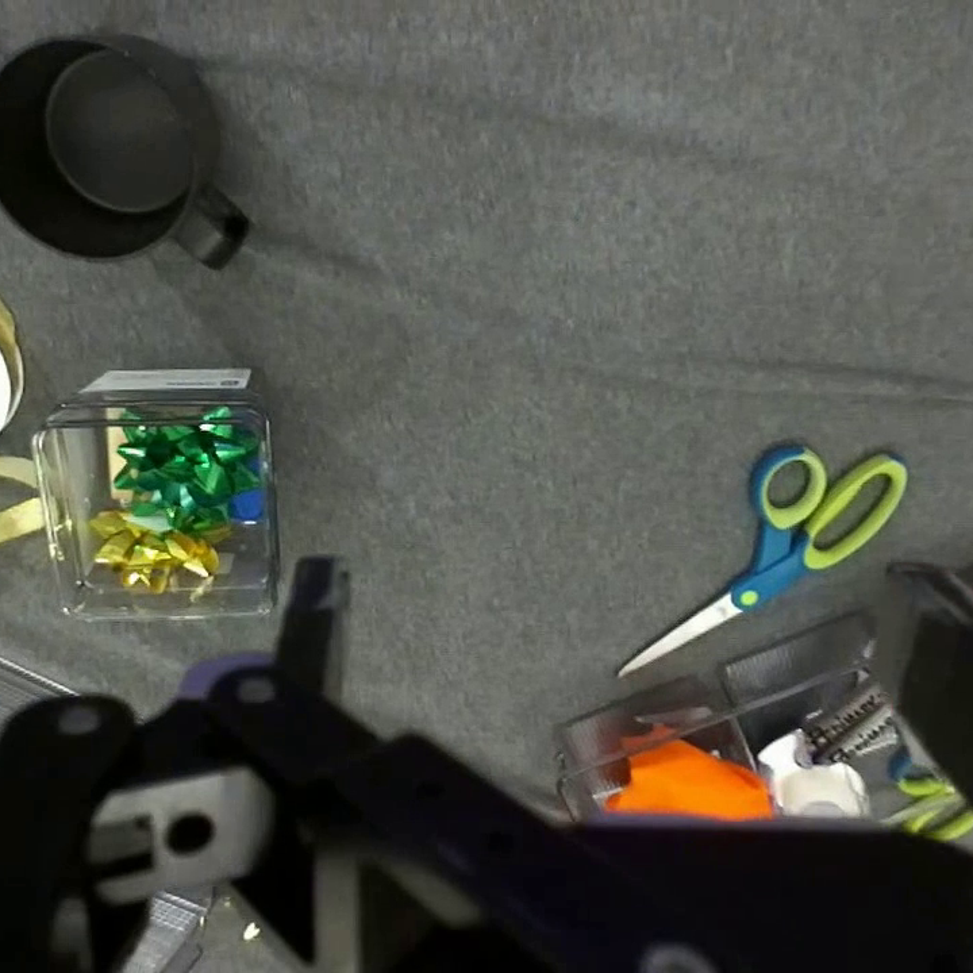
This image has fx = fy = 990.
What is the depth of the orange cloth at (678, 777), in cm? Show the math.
Actual size ≈ 8.1 cm
Edges: (630, 775), (764, 783)
Apparent size = √((764 − 630)² + (783 − 775)²) = 134 px
Distance = focal length × actual size ÷ apparent size = 990 × 8.1 ÷ 134 = 59.8 cm
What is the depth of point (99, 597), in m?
0.476
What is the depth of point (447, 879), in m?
0.080
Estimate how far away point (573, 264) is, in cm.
51.5
